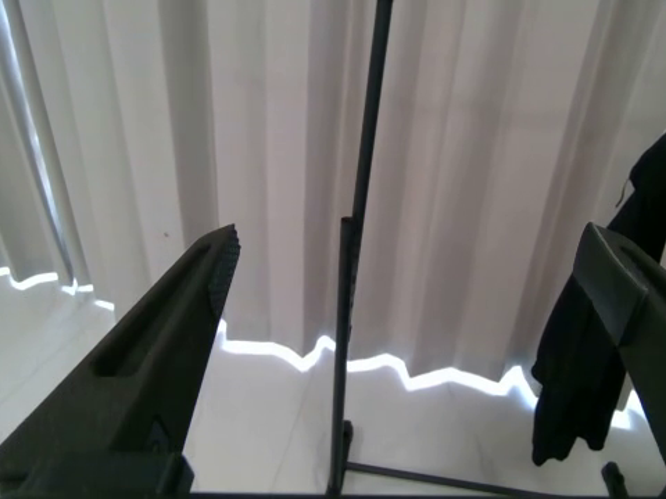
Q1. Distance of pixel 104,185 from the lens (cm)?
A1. 134.3 cm

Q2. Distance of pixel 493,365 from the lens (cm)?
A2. 137.5 cm

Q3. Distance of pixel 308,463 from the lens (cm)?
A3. 117.6 cm

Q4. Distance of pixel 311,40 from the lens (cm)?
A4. 103.3 cm

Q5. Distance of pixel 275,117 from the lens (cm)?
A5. 114.0 cm

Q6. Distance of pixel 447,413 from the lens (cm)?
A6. 130.3 cm

